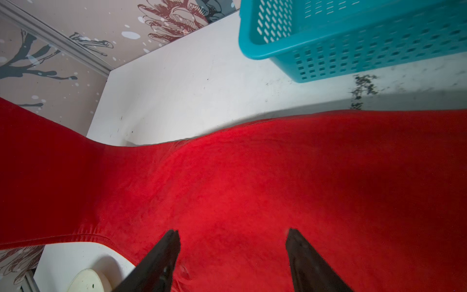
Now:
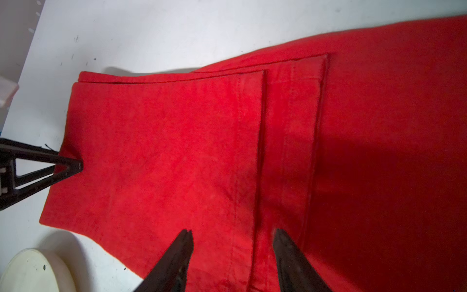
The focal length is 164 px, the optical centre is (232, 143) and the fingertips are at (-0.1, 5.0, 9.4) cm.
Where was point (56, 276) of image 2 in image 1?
[104, 287]
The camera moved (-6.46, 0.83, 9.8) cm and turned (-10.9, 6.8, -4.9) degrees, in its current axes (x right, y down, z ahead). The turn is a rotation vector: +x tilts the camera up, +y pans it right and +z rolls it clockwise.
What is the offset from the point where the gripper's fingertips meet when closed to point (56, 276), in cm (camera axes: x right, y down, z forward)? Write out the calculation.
In image 1: (104, 287)
Lens distortion: small, but non-square pixels can throw off triangulation
Depth: about 20.1 cm
Right of the camera: about -21.7 cm
Down from the camera: about 15.3 cm
Offset = (right, down, depth) - fingertips = (-21.7, 15.3, 20.1) - (-0.1, 5.0, 9.4) = (-21.6, 10.3, 10.7) cm
Would closing now pinch that exact spot? no
